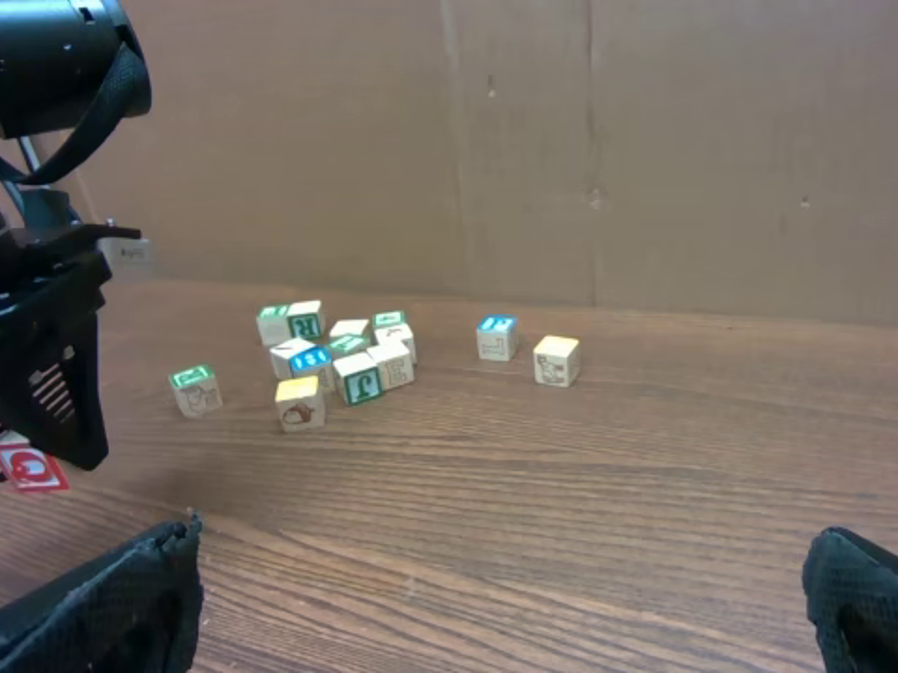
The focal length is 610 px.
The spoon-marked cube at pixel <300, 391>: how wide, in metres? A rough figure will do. 0.03 m
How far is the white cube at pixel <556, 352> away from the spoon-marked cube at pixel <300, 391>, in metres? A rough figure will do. 0.20 m
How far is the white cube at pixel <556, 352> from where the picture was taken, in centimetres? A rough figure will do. 49 cm
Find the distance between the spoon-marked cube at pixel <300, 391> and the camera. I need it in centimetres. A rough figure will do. 47 cm
